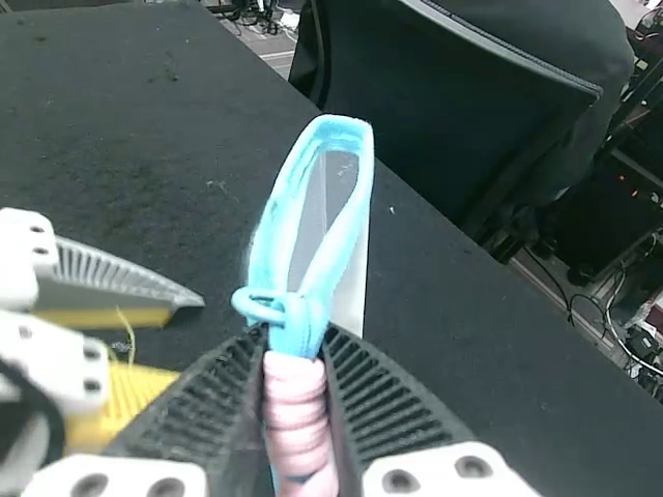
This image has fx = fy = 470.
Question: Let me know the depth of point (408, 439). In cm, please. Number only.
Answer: 8.7

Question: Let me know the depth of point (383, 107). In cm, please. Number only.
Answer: 71.8

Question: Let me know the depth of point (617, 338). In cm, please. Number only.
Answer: 146.0

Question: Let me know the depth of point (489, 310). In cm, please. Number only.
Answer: 43.7

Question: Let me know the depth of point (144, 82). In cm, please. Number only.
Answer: 50.4

